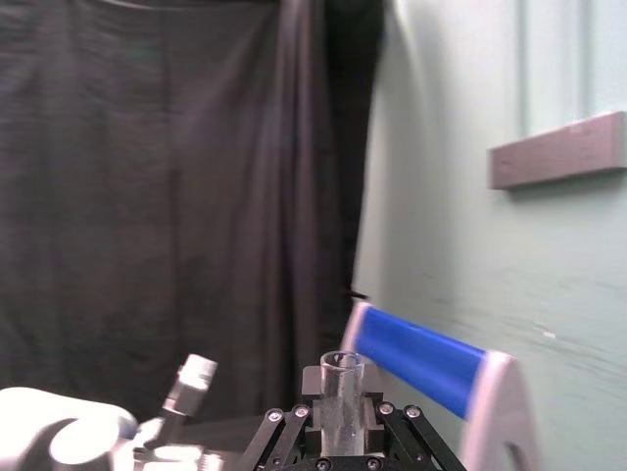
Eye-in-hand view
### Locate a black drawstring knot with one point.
I don't see any black drawstring knot in this image.

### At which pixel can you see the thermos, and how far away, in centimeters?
No thermos in view, so I can't say.

